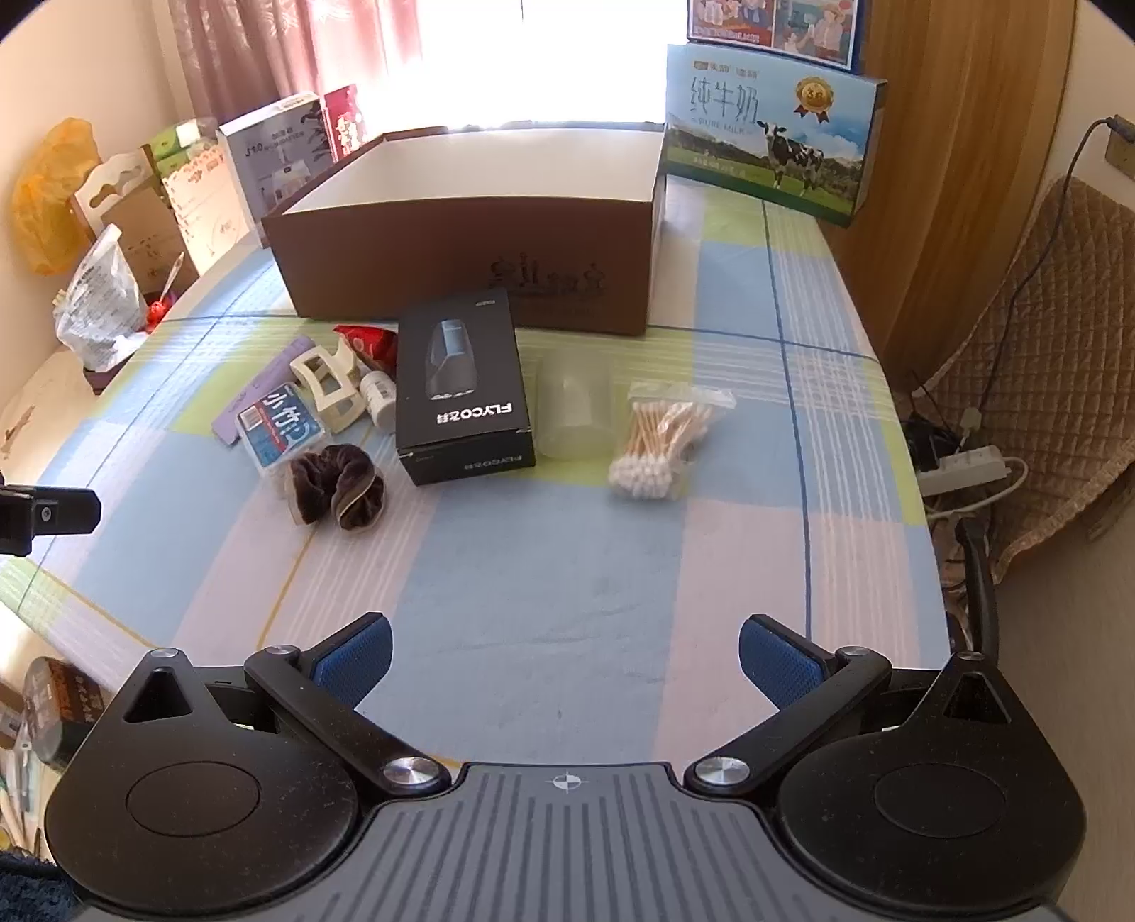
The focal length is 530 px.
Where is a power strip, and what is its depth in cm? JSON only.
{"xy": [979, 465], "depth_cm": 59.1}
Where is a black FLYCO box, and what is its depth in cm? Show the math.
Pixel: (462, 414)
Edges: (396, 397), (521, 376)
Size in the image = √((521 − 396)² + (397 − 376)²) = 127 px
Actual size ≈ 7.9 cm
Distance from the camera = focal length × actual size / size in the image = 530 × 7.9 / 127 = 33.0 cm
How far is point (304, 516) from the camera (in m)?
0.298
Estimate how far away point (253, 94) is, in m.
1.248
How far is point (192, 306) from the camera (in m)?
0.525
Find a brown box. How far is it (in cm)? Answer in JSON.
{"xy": [553, 215], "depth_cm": 34.1}
